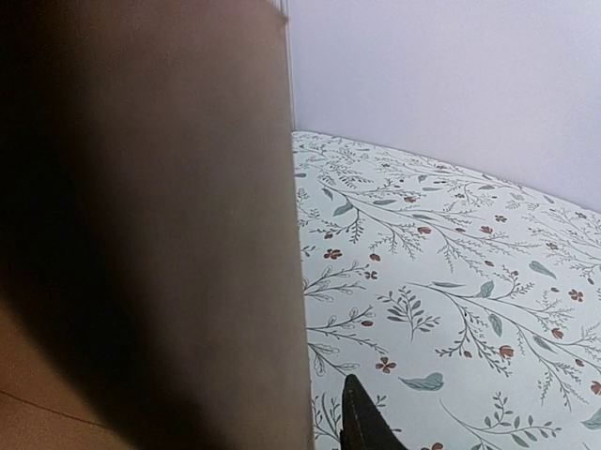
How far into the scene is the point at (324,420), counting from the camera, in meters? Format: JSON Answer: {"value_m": 0.155}
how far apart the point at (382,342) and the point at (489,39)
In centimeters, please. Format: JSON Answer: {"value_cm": 44.7}
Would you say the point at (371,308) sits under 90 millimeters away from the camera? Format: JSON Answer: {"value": false}
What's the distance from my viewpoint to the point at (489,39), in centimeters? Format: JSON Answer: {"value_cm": 36.3}
